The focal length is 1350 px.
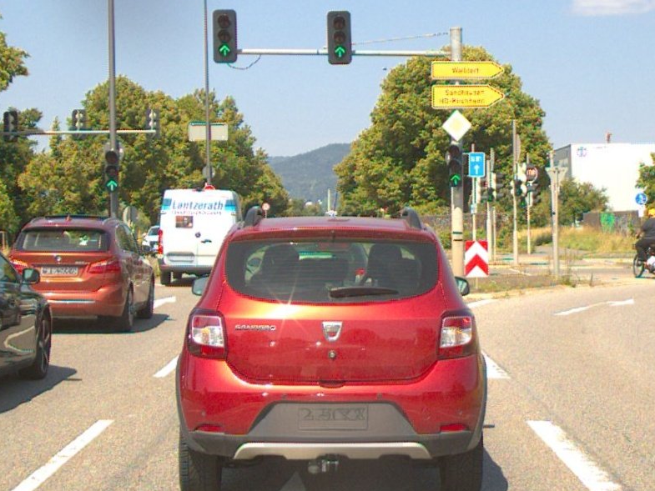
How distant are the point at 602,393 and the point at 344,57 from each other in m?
25.4

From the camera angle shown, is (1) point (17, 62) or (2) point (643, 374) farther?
(1) point (17, 62)

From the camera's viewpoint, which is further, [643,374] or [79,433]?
[643,374]

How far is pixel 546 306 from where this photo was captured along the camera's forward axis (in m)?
25.2

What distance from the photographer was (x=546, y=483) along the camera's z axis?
799 cm

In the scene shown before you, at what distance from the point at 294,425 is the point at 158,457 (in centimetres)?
196

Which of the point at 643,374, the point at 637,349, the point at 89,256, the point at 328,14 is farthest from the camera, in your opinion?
the point at 328,14

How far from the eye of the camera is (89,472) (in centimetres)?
839

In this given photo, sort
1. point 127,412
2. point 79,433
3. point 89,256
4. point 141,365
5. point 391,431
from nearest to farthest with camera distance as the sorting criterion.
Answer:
point 391,431, point 79,433, point 127,412, point 141,365, point 89,256

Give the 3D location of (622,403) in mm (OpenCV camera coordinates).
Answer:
(2553, 1298, 11595)

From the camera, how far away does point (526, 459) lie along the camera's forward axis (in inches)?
345

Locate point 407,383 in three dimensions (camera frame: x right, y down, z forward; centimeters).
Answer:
(42, 69, 710)

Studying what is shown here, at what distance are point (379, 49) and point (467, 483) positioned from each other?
101 ft

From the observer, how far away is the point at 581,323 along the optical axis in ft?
69.0

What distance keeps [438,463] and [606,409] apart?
13.6 feet

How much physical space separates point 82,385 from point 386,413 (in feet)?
20.8

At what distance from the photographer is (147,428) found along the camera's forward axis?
10.3 meters

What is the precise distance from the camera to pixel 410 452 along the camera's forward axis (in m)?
7.07

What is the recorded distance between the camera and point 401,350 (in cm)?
710

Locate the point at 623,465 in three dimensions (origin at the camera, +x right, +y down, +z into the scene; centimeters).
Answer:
(190, 134, 859)

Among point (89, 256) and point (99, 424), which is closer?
point (99, 424)

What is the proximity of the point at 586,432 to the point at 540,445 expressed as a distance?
88cm

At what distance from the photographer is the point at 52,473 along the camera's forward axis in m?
8.37
